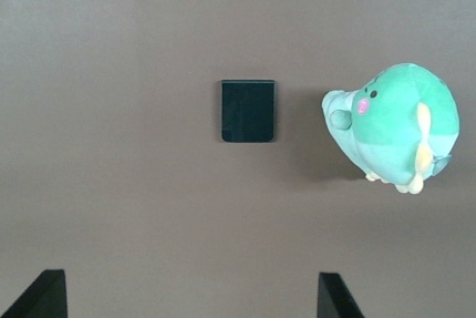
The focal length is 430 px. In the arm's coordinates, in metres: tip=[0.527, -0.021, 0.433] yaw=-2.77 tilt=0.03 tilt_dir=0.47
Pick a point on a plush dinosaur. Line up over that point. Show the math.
Plush dinosaur: at (394, 125)
Going straight down, the gripper lands at: (223, 133)
Gap right in the image ≈ 0.172 m
Gap up in the image ≈ 0.028 m
Image right, in the arm's axes = (cos(yaw), sin(yaw)) = (cos(-2.77), sin(-2.77)) = (-0.932, -0.363)
Image up, in the arm's axes = (-sin(yaw), cos(yaw)) = (0.363, -0.932)
Move = gap right × image right + gap up × image up = 0.172 × (-0.932, -0.363) + 0.028 × (0.363, -0.932) = (-0.150, -0.089) m
Goal = tip + move = (0.527, -0.021) + (-0.150, -0.089) = (0.377, -0.110) m
Length of the move = √((-0.150)² + (-0.089)²) = 0.174 m
Lined up before moving (within 0.02 m)? 0.174 ≥ 0.02, so no
